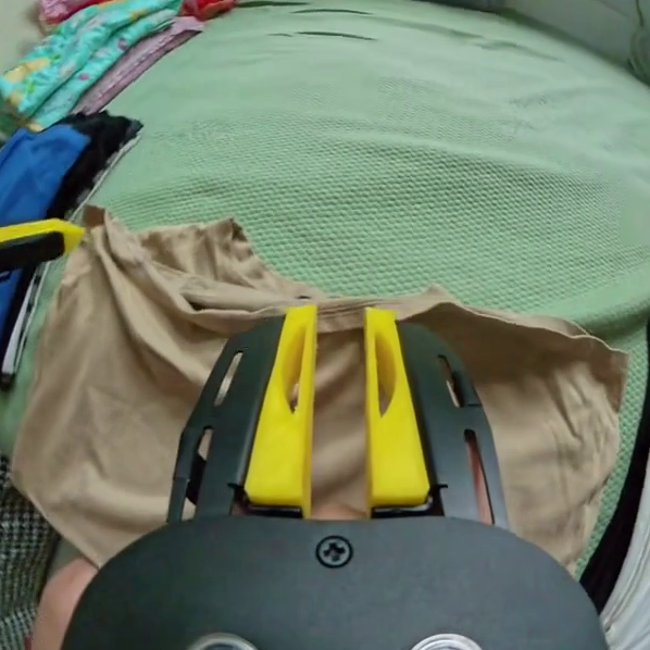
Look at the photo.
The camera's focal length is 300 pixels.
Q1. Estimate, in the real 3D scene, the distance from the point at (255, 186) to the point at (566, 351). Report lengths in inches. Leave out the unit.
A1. 13.0

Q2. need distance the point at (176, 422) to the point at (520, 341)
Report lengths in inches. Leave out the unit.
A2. 11.0

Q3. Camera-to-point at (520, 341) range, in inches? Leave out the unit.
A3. 7.9

